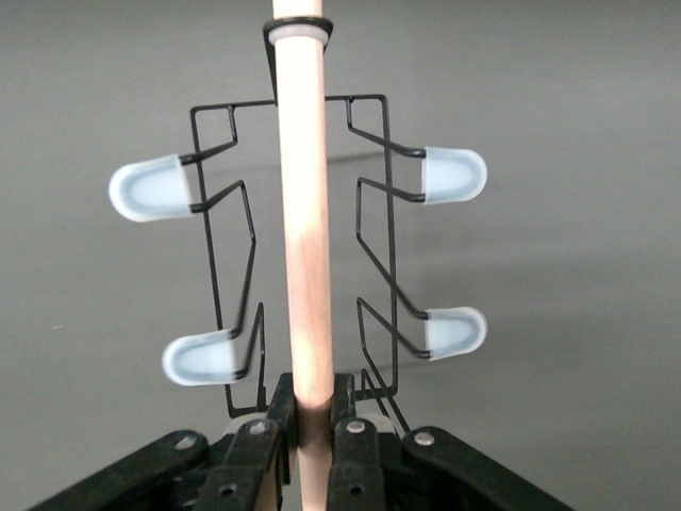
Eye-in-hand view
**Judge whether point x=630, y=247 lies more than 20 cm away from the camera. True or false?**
true

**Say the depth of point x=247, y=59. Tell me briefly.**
42.0 cm.

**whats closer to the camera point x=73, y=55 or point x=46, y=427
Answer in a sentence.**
It's point x=73, y=55.

